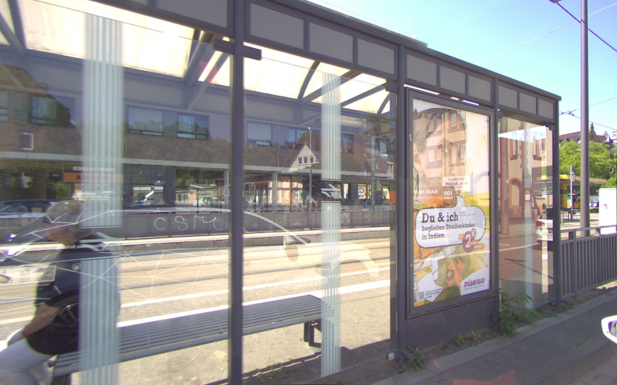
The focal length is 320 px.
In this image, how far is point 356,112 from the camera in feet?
15.2

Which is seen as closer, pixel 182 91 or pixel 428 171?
pixel 428 171

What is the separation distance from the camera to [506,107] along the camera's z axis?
353cm

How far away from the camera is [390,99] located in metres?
2.66

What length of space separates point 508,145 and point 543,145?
838mm

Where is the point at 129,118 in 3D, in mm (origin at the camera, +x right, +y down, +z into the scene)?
(-918, -370, 1604)

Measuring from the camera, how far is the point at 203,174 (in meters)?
23.8

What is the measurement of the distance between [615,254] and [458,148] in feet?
14.8

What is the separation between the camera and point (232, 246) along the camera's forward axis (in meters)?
10.4

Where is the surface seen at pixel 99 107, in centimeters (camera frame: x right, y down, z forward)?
(-105, -42, 157)

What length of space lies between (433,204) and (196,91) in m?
2.65

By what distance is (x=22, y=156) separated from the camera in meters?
1.41

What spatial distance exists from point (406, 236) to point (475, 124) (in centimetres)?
144

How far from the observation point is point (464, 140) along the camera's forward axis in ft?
10.2

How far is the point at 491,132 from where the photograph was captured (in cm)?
331

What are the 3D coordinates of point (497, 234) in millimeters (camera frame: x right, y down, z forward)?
(2077, 427, 3526)

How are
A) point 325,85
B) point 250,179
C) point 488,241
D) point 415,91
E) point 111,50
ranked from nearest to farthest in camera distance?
point 111,50 < point 325,85 < point 415,91 < point 488,241 < point 250,179

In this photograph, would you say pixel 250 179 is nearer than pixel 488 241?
No

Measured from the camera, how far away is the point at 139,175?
65.8 feet

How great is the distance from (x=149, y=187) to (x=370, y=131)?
19.4 meters

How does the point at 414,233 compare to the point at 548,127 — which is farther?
the point at 548,127

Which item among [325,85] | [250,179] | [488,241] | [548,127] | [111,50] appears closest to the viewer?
[111,50]

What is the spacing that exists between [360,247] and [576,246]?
247 inches
